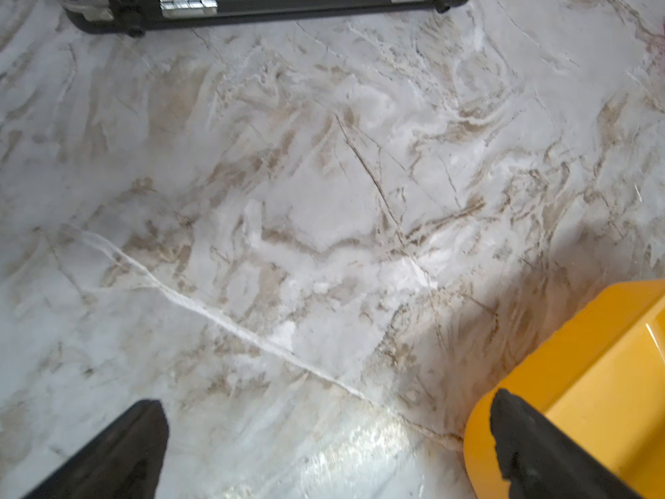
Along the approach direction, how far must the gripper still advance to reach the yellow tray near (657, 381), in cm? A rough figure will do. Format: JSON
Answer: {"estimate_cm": 15}
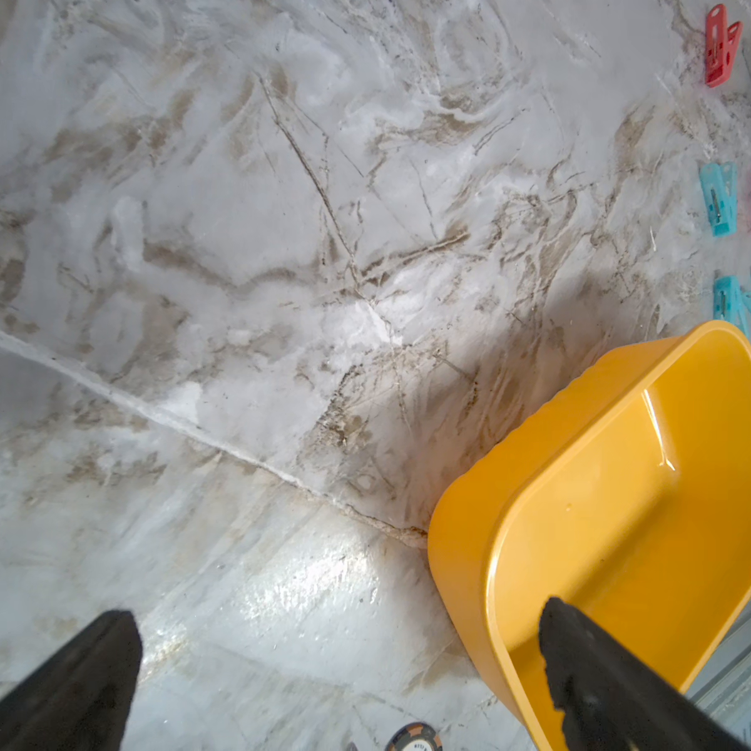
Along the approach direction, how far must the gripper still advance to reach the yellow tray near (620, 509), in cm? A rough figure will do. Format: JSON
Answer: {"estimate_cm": 18}
